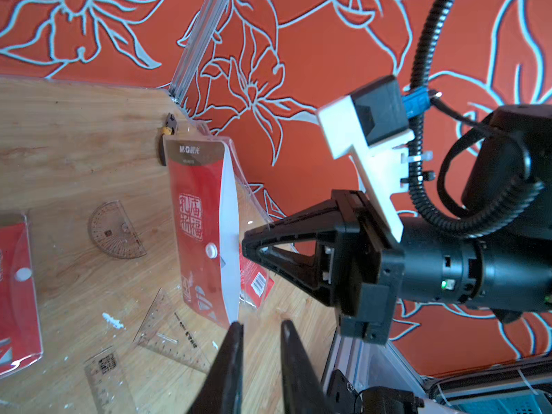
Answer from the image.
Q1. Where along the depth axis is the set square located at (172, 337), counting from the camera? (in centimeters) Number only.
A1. 30.7

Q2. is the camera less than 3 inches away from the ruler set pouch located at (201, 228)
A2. No.

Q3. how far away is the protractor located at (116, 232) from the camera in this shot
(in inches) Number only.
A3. 13.0

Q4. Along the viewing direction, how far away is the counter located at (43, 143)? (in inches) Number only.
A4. 13.0

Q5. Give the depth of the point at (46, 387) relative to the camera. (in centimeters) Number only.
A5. 21.4

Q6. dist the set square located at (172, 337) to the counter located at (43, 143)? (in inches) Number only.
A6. 13.2

